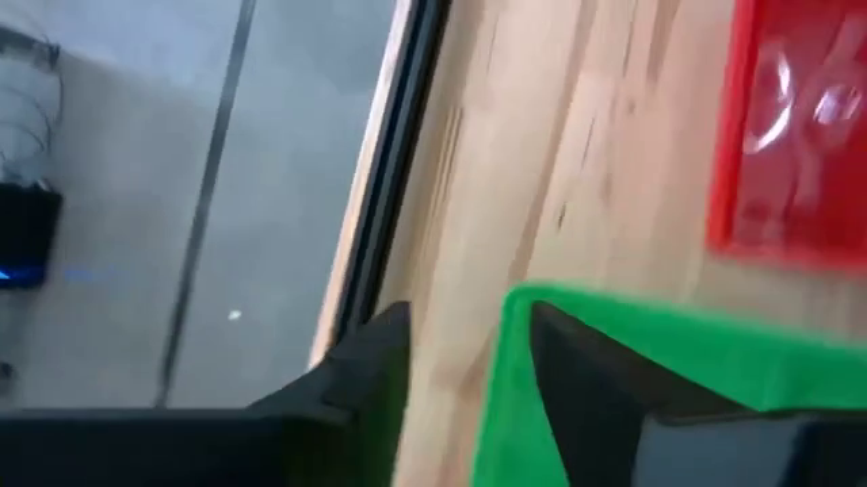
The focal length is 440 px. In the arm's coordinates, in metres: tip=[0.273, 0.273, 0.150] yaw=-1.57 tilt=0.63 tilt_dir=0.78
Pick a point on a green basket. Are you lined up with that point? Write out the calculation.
Green basket: pixel (778, 367)
Spot straight below the gripper: (580, 301)
Offset right in the picture ≈ 0.090 m
Offset up in the picture ≈ -0.030 m
Picture right, in the arm's axes = (cos(yaw), sin(yaw)) = (cos(-1.57), sin(-1.57)) = (0.001, -1.000)
Picture up, in the arm's axes = (-sin(yaw), cos(yaw)) = (1.000, 0.001)
Move = offset right * picture right + offset up * picture up = 0.090 * (0.001, -1.000) + (-0.030) * (1.000, 0.001) = (-0.030, -0.090) m
Goal = tip + move = (0.273, 0.273) + (-0.030, -0.090) = (0.243, 0.183) m
Length of the move = sqrt((-0.030)^2 + (-0.090)^2) = 0.095 m
Lined up (within 0.02 m)? 0.095 >= 0.02, so no
